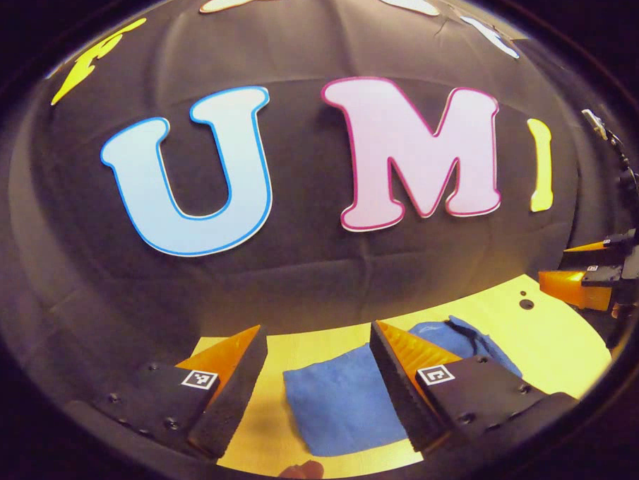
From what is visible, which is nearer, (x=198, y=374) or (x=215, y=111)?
(x=198, y=374)

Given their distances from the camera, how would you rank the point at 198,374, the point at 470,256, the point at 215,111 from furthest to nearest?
the point at 470,256
the point at 215,111
the point at 198,374

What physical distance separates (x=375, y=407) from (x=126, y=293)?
68.1 centimetres

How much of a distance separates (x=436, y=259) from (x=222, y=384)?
1.538 ft

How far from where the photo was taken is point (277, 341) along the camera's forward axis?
53.9cm

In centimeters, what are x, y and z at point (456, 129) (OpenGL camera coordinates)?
(25.0, 22.9, -30.9)

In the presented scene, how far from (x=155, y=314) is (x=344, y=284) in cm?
52.3

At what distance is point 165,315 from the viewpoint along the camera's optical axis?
47.9cm

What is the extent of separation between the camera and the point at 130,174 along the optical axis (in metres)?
0.30

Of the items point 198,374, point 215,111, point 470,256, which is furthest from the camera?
point 470,256

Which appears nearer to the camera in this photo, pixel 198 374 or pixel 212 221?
pixel 198 374

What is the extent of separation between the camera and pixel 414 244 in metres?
0.41

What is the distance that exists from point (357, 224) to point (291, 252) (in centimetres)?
13.0

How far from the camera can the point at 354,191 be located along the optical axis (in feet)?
1.17

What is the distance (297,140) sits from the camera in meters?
0.32

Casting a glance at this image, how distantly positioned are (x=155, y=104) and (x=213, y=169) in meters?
0.20

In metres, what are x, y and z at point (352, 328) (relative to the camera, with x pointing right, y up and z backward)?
(0.088, -0.260, -0.542)

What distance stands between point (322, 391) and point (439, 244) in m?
0.42

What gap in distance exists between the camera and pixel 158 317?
1.571ft

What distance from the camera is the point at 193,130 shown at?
0.29 metres

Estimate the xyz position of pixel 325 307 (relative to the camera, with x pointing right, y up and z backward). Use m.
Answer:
(0.015, -0.175, -0.492)

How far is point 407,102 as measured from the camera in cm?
28.8
